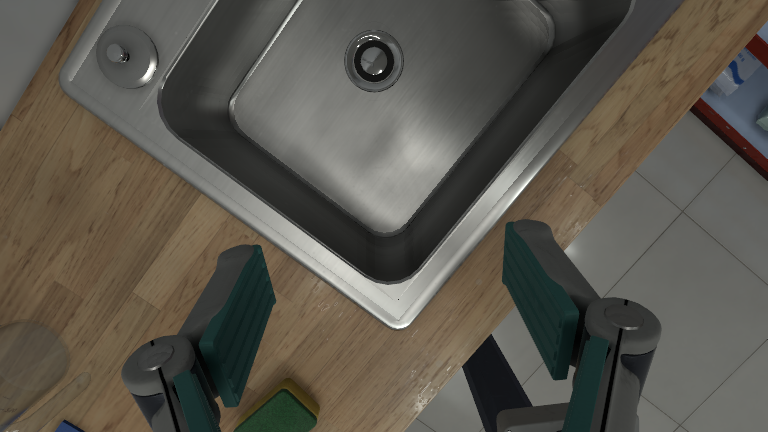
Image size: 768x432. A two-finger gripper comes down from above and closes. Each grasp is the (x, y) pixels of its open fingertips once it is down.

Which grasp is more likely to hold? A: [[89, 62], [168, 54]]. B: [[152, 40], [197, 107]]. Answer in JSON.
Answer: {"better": "A", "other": "finger_hits_object"}

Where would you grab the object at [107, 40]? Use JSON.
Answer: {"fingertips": [[121, 97], [137, 17]]}

